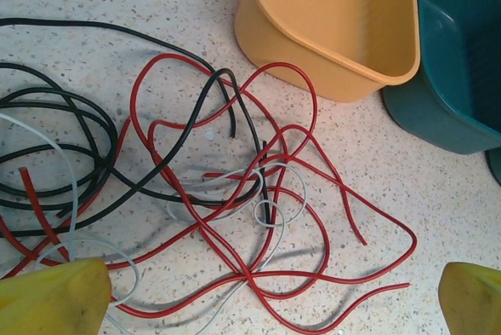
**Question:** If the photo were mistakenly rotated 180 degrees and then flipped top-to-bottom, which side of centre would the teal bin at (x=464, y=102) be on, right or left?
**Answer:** Left

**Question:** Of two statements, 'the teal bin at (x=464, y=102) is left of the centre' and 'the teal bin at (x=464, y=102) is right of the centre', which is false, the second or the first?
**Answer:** The first

